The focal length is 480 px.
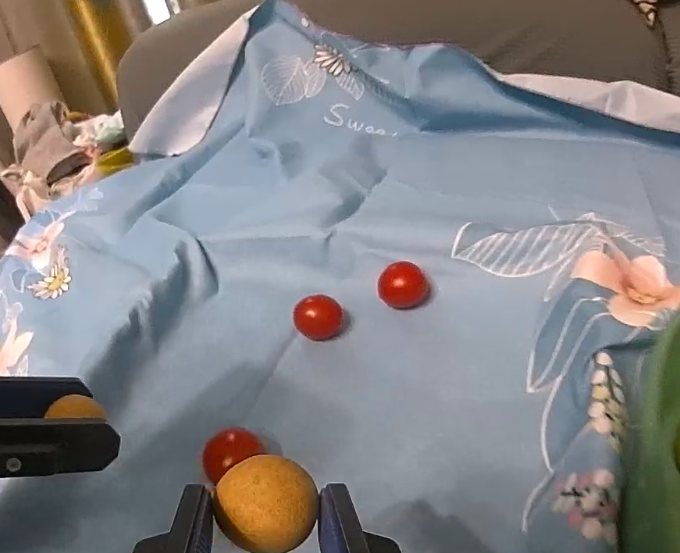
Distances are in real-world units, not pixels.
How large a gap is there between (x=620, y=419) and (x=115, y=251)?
1.321 ft

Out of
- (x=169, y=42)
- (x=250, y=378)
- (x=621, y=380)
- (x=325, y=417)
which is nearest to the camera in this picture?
(x=621, y=380)

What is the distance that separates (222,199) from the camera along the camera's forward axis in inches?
18.09

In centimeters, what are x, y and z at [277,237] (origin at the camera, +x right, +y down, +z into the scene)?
(-4.3, -2.7, 33.3)

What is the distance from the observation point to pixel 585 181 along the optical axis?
0.386 meters

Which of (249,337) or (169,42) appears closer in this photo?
(249,337)

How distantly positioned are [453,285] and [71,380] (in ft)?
0.730

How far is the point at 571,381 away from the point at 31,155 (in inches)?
31.49

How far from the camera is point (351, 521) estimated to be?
0.308 ft

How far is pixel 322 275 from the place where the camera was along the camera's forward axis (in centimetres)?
32.6

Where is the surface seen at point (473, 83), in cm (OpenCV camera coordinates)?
(15.0, -21.6, 49.0)

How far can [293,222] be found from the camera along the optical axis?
34.2cm

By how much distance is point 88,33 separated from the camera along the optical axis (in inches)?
39.36

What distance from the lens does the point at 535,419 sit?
0.214 m

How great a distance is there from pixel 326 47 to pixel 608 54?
32.5cm

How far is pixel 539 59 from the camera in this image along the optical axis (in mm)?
476

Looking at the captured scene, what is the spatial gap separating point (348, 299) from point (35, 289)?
0.301 meters

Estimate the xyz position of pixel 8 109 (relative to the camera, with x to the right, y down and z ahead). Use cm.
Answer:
(-78.7, -46.6, 94.7)

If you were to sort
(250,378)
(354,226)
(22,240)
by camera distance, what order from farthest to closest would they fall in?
1. (22,240)
2. (354,226)
3. (250,378)

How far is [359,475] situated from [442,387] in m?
0.065

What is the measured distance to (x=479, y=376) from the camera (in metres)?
0.243

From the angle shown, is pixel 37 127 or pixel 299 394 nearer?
pixel 299 394
